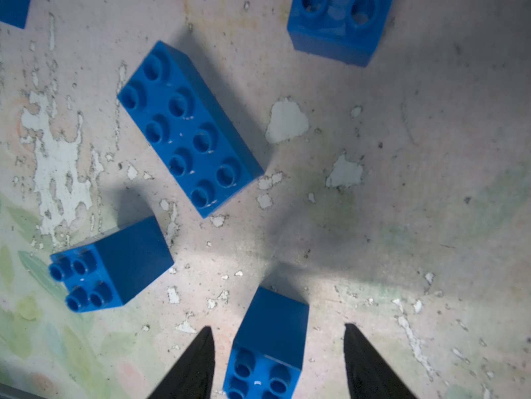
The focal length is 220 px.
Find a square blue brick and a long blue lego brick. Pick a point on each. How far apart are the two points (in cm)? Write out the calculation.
Square blue brick: at (335, 29), depth ≈ 7.6 cm
Long blue lego brick: at (8, 11), depth ≈ 11.6 cm
Offset across the image ≈ 16.2 cm
Depth offset = 11.6 - 7.6 = 4.0 cm
Total distance = sqrt(offset across the image^2 + depth offset^2) = sqrt(16.2^2 + 4.0^2) = 16.7 cm
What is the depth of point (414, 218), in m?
0.103
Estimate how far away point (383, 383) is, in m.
0.063
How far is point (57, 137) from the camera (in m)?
0.139
